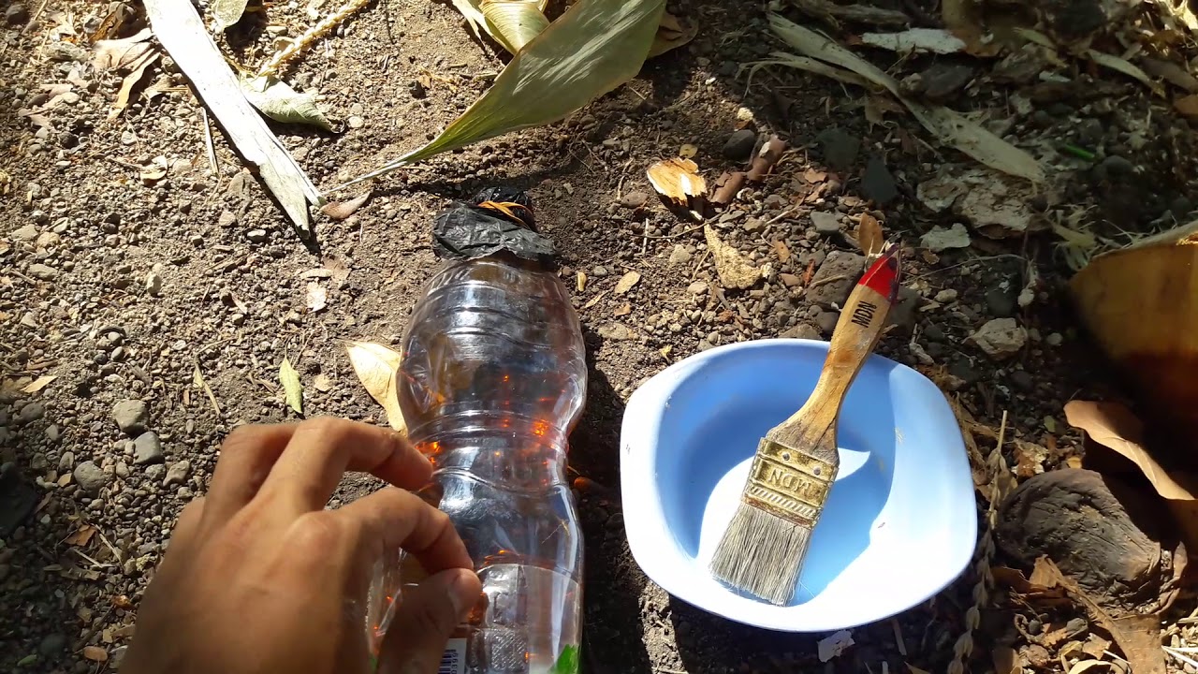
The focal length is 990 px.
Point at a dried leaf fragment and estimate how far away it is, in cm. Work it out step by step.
Pixel: (283, 102)
Opposite edges: (239, 80), (332, 127)
Apparent size = √((332 - 239)² + (127 - 80)²) = 104 px
Real size ≈ 6.2 cm
Distance from the camera = focal length × real size / apparent size = 990 × 6.2 / 104 = 59.0 cm
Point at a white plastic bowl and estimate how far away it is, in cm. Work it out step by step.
Pixel: (865, 505)
Opposite edges: (620, 445), (975, 521)
Apparent size = √((975 - 620)² + (521 - 445)²) = 363 px
Real size ≈ 17.4 cm
Distance from the camera = focal length × real size / apparent size = 990 × 17.4 / 363 = 47.5 cm
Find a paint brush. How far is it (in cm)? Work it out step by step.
Pixel: (804, 455)
Opposite edges: (747, 592), (894, 246)
Apparent size = √((894 - 747)² + (592 - 246)²) = 376 px
Real size ≈ 17.5 cm
Distance from the camera = focal length × real size / apparent size = 990 × 17.5 / 376 = 46.1 cm
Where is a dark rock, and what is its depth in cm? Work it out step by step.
Pixel: (1089, 534)
Opposite edges: (1006, 498), (1172, 570)
Apparent size = √((1172 - 1006)² + (570 - 498)²) = 181 px
Real size ≈ 8.3 cm
Distance from the camera = focal length × real size / apparent size = 990 × 8.3 / 181 = 45.4 cm
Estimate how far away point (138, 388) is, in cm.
53.3
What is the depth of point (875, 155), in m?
0.562
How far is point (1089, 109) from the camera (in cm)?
55.8
